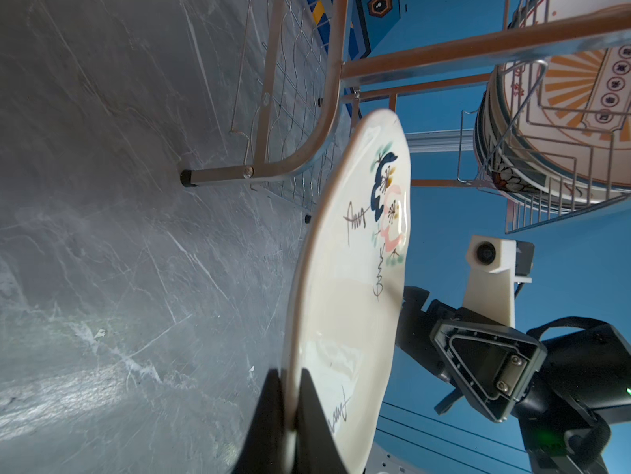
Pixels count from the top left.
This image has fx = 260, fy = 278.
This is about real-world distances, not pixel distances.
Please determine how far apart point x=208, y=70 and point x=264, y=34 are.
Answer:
5.2 inches.
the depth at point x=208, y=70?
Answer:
10.5 inches.
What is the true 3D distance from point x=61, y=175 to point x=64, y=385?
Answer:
5.3 inches.
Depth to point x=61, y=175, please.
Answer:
6.2 inches.
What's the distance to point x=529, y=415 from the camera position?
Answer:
11.5 inches.
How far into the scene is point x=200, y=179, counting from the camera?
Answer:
9.4 inches.
